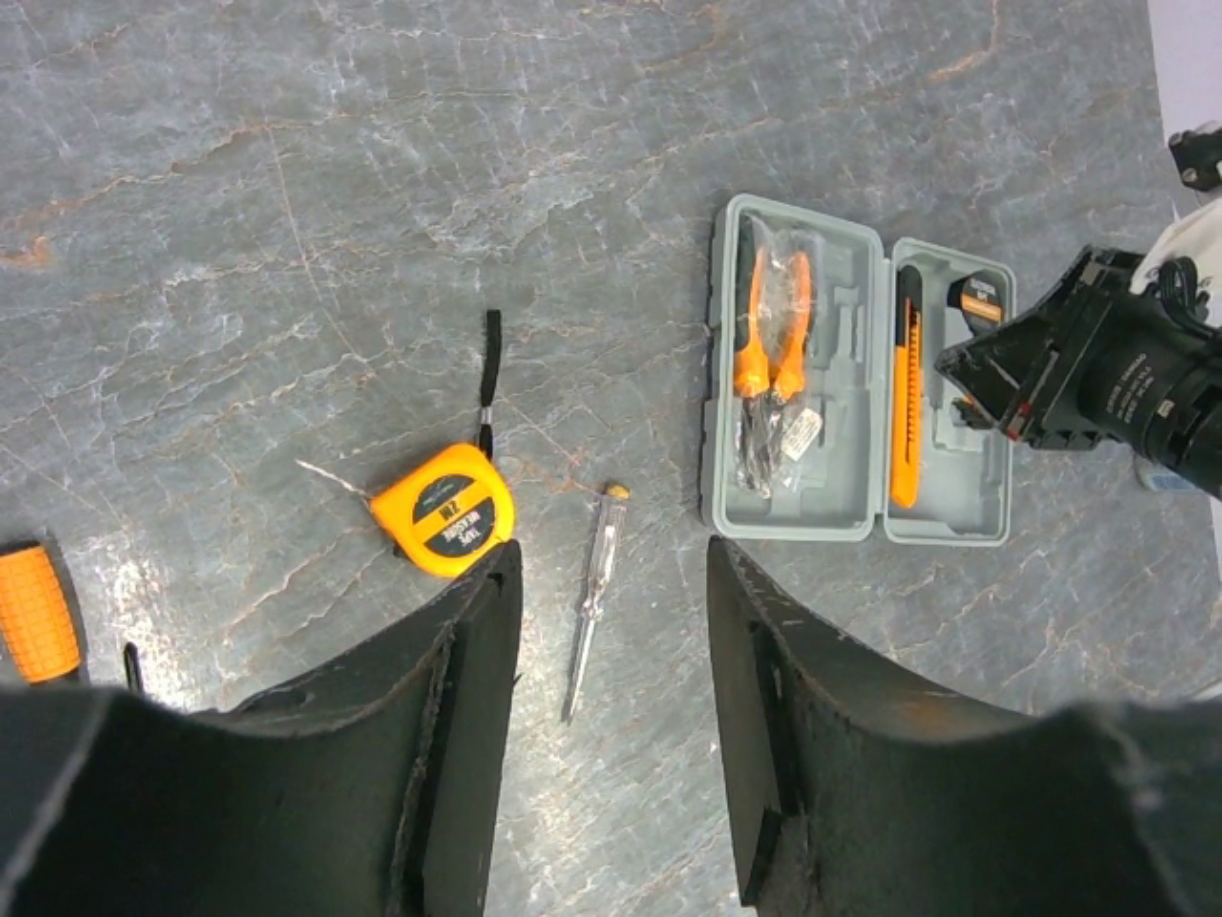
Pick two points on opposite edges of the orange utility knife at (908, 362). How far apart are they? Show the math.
Real span ≈ 15.9 cm
Endpoints: (904, 507), (912, 268)
Apparent span = √((912 - 904)² + (507 - 268)²) = 239 px
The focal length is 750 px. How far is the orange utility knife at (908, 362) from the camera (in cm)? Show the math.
Distance from the camera = focal length · real span / apparent span = 750 · 15.9 / 239 = 49.9 cm
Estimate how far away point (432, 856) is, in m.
0.076
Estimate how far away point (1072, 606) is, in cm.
59.7
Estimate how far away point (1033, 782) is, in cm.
3.7
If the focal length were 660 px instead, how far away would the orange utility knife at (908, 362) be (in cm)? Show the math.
Distance from the camera = focal length · real span / apparent span = 660 · 15.9 / 239 = 43.9 cm
